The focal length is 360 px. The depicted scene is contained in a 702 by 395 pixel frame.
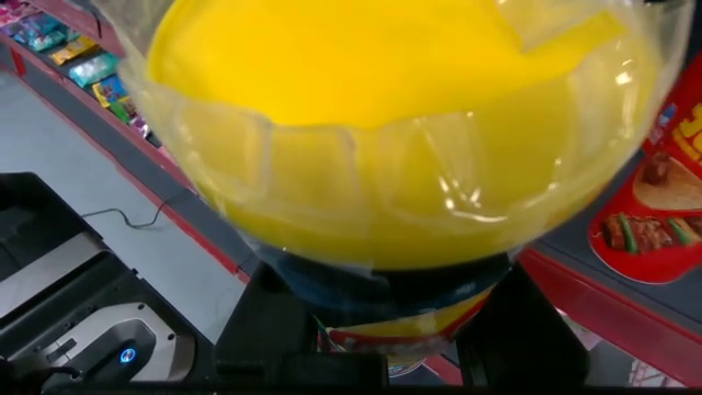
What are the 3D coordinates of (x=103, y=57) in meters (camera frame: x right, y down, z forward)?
(-0.783, -0.456, 1.154)

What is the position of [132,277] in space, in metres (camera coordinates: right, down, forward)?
(-0.268, 0.098, 0.448)

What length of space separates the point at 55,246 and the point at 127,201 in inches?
42.69

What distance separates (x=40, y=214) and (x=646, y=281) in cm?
65.8

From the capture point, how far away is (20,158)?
156.1cm

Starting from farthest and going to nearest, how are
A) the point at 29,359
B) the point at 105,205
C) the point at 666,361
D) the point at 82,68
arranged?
the point at 105,205, the point at 82,68, the point at 29,359, the point at 666,361

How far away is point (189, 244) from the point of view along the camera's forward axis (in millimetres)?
1323

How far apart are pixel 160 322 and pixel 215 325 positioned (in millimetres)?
851

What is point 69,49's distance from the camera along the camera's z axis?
1218 millimetres

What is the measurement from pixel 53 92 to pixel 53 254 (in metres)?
1.609

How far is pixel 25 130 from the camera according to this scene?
1.646m

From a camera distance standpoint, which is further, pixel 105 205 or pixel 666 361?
pixel 105 205

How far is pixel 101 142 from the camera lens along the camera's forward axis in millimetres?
1513

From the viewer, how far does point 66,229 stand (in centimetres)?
47.0

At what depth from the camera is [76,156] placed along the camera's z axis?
1.547m

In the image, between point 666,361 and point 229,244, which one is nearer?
point 666,361

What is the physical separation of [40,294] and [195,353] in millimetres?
197

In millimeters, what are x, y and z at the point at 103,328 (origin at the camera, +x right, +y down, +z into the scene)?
(-271, 145, 400)

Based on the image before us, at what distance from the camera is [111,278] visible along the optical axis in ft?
1.443

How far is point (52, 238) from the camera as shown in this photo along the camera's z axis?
0.458m

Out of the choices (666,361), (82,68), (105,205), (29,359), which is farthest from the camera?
(105,205)

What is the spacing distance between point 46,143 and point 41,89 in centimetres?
28.4
